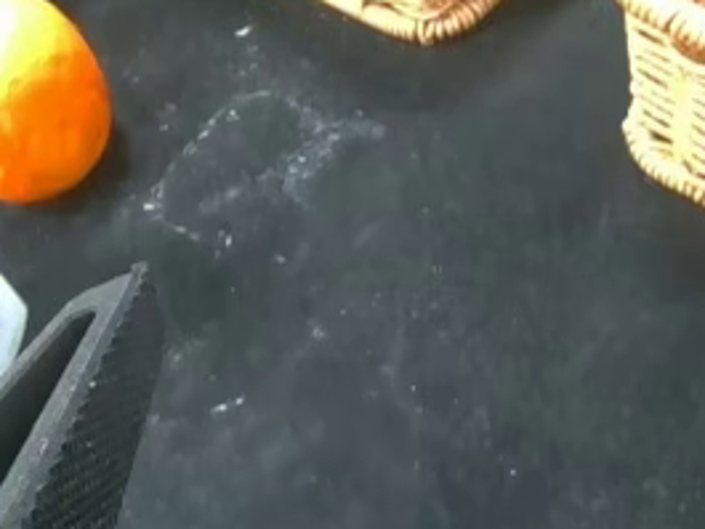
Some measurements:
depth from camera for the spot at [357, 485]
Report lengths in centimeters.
Approximately 24 centimetres.
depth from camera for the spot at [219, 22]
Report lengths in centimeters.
Approximately 39 centimetres.
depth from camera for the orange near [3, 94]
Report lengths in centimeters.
Approximately 32 centimetres.
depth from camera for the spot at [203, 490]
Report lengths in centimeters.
Approximately 26 centimetres.
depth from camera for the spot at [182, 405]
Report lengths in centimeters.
Approximately 28 centimetres.
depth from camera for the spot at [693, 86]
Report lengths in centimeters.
Approximately 22 centimetres.
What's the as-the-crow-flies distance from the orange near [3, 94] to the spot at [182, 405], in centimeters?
Best guess: 13 centimetres.
